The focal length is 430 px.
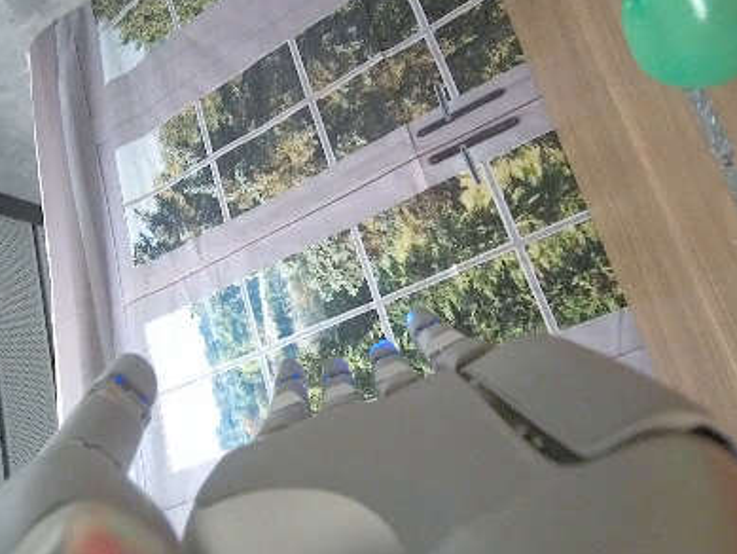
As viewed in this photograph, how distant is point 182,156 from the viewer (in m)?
0.738

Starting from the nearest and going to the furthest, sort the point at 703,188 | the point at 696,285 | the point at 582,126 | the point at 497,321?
the point at 703,188, the point at 696,285, the point at 582,126, the point at 497,321

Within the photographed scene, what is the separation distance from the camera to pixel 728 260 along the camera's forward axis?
0.334 m

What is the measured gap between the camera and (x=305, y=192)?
66.7cm

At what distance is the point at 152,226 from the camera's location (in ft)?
2.380

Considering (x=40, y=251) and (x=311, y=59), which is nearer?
(x=311, y=59)

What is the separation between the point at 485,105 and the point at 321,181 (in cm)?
25.3

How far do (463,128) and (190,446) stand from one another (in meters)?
0.598

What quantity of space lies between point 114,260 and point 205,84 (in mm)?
337

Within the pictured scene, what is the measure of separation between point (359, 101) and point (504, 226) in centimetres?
28.3

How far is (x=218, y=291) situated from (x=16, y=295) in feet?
3.637

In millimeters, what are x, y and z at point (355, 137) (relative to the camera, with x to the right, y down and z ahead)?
(-25, -195, 662)

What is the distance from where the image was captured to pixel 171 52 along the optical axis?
0.789 metres

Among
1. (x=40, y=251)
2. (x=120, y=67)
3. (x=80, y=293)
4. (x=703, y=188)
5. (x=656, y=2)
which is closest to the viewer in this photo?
(x=656, y=2)

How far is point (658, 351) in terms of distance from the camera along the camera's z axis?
1.622 ft

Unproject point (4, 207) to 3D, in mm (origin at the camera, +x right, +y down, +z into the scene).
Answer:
(-1262, -221, 1350)

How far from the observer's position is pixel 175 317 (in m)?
0.678

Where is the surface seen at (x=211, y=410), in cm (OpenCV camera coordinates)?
(-24.9, 19.3, 63.2)

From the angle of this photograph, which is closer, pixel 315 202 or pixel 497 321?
pixel 497 321

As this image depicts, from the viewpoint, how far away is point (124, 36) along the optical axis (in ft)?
2.731

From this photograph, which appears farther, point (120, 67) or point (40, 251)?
point (40, 251)

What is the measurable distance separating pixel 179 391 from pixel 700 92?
0.686 m

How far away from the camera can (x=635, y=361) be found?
21.00 inches
